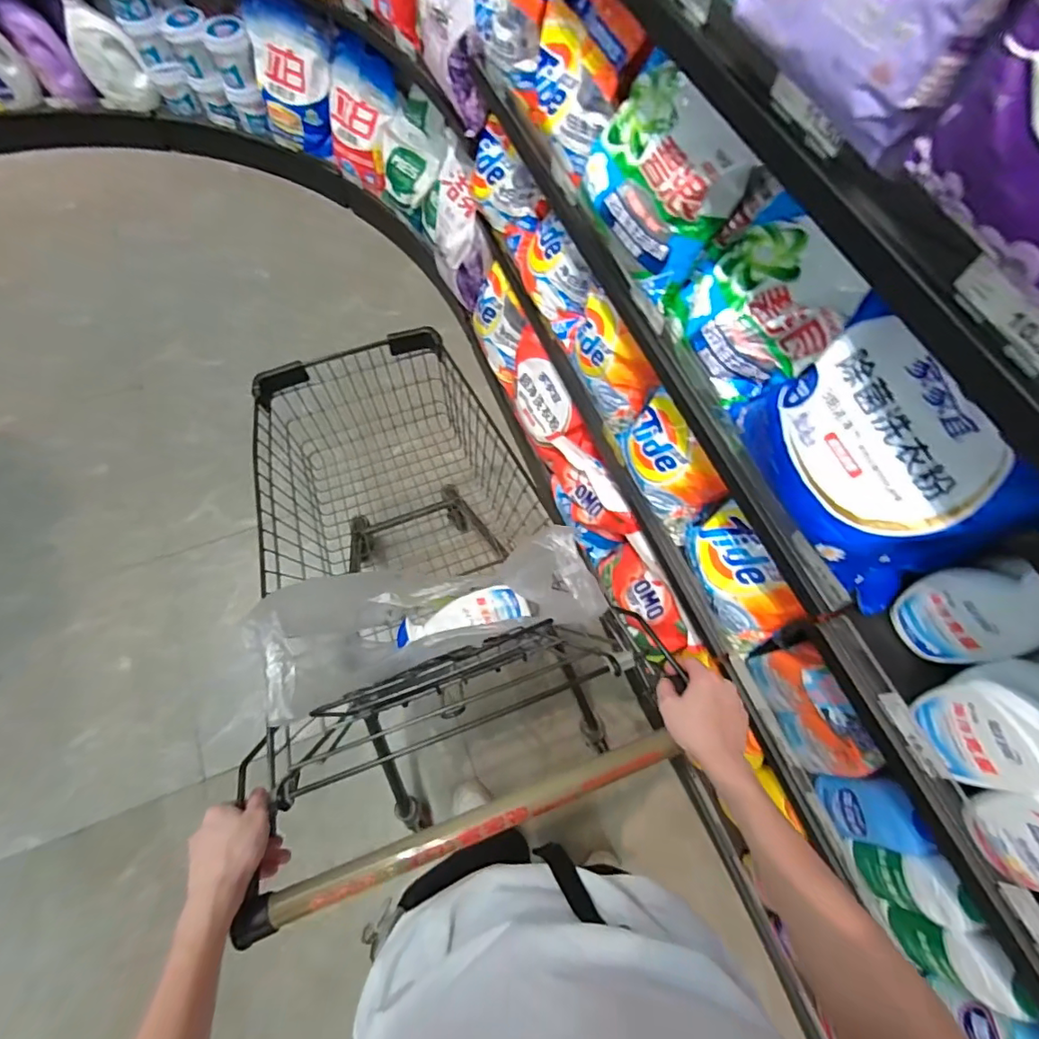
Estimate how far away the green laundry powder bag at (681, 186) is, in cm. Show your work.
Edges: (656, 54), (663, 288)
Actual span ≈ 31.1 cm
Span in the image = √((663 - 656)² + (288 - 54)²) = 234 px
Focal length ≈ 530 px
Depth = focal length · actual span / span in the image = 530 · 31.1 / 234 = 70.4 cm
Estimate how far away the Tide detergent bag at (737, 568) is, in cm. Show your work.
Edges: (700, 521), (772, 635)
Actual span ≈ 22.1 cm
Span in the image = √((772 - 700)² + (635 - 521)²) = 135 px
Depth = focal length · actual span / span in the image = 530 · 22.1 / 135 = 86.8 cm
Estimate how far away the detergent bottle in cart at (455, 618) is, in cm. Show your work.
Edges: (395, 631), (528, 602)
Actual span ≈ 25.6 cm
Span in the image = √((528 - 395)² + (631 - 602)²) = 136 px
Depth = focal length · actual span / span in the image = 530 · 25.6 / 136 = 99.8 cm
